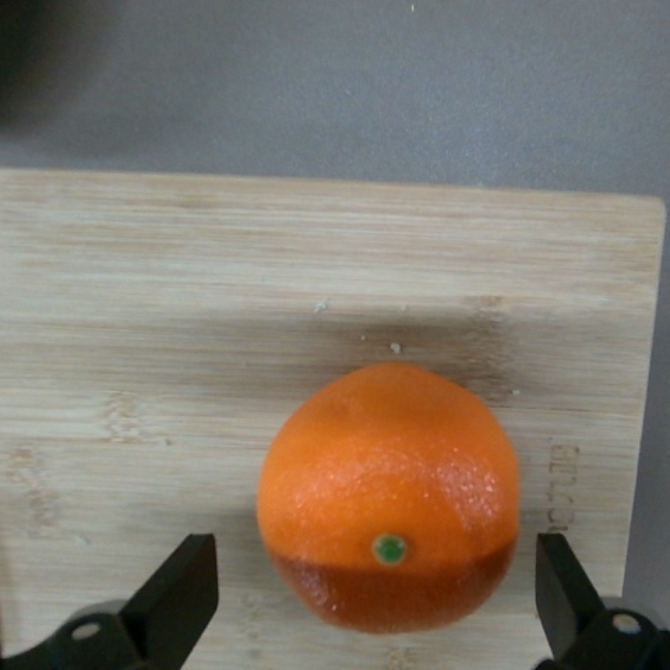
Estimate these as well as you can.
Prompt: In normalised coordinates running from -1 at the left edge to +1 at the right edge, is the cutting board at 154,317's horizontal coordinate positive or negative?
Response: negative

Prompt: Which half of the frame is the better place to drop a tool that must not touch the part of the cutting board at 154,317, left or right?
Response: right

